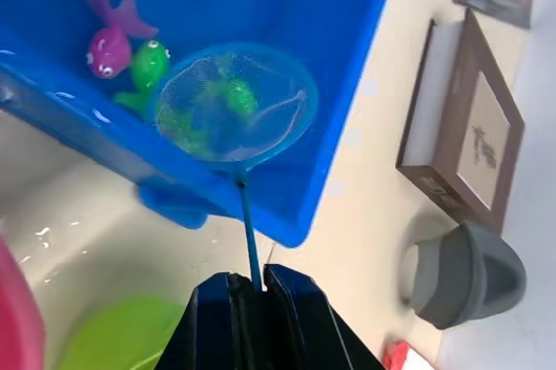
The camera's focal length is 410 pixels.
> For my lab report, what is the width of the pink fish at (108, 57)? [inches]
Somewhere near 0.9in.
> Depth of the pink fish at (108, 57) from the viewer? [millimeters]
I'd estimate 190mm.
